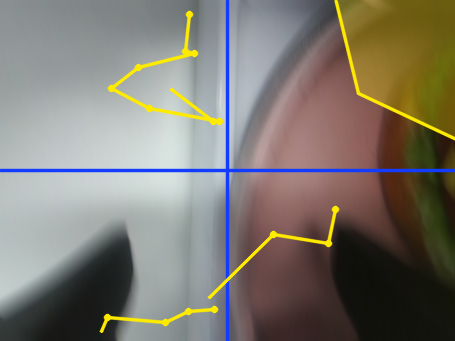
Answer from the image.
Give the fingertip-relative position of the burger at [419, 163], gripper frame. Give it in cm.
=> right: 6.8 centimeters, then up: 2.5 centimeters, then forward: 1.5 centimeters
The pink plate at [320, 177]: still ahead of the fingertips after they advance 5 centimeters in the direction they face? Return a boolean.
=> false
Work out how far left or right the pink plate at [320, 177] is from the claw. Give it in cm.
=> right: 3.9 centimeters
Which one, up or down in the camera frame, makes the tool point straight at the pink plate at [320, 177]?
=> up
